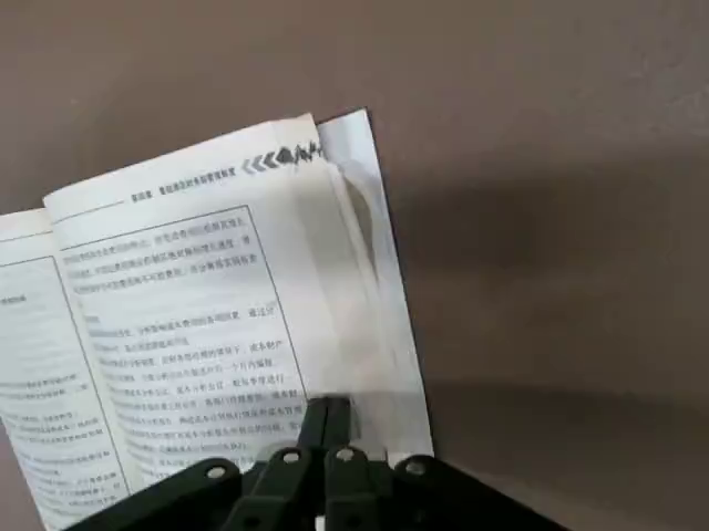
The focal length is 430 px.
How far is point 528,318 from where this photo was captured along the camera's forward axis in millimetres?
123

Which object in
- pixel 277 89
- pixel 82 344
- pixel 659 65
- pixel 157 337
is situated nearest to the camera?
pixel 659 65

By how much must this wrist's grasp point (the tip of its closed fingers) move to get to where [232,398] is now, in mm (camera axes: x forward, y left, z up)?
(11, 40, 3)

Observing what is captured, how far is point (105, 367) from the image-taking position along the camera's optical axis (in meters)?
0.193

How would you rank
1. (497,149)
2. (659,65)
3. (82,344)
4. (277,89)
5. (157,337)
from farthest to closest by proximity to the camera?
1. (82,344)
2. (157,337)
3. (277,89)
4. (497,149)
5. (659,65)

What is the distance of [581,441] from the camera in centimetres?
12.4

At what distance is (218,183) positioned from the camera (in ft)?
0.478

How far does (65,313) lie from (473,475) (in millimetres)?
201

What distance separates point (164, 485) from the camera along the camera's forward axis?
0.098m

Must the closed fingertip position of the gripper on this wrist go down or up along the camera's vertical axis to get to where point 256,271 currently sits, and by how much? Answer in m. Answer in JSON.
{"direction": "up", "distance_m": 0.053}

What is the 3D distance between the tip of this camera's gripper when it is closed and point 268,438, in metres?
0.029

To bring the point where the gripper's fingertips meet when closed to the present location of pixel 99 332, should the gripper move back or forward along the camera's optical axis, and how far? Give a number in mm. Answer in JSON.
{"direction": "forward", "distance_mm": 31}

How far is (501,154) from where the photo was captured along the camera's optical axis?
11.6 cm

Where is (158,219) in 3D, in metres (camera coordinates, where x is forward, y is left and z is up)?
(0.157, 0.072, 0.018)

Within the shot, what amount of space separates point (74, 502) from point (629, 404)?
278 mm

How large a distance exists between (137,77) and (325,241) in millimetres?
116

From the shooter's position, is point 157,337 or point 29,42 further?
point 29,42

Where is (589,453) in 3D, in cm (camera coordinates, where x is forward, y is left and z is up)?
(12.3, -6.8, -5.4)

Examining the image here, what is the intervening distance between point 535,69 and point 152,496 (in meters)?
0.136

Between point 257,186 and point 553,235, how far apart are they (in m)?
0.091

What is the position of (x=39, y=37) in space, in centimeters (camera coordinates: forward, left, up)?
(20.8, 15.4, 11.2)

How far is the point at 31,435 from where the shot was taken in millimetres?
235

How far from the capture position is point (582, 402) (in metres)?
0.121

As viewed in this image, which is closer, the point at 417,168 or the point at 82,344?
the point at 417,168

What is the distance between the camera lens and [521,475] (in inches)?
5.35

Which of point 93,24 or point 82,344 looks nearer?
point 93,24

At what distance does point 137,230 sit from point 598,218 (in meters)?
0.154
